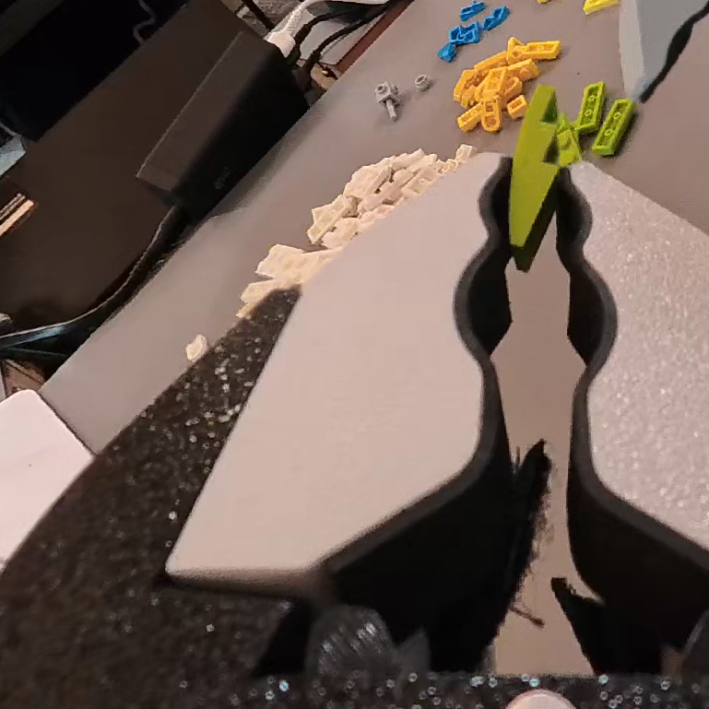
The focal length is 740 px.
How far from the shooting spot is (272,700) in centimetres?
5.9

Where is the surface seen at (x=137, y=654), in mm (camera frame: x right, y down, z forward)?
(-15, 22, 68)

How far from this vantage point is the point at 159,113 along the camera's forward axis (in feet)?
1.68

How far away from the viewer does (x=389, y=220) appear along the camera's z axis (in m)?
0.11

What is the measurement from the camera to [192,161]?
15.83 inches

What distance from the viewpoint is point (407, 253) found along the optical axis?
4.00 inches

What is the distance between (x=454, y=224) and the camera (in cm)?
10.5

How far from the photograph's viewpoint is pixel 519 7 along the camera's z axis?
0.34 m

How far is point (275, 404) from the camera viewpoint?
85 millimetres

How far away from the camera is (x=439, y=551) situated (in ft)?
0.24
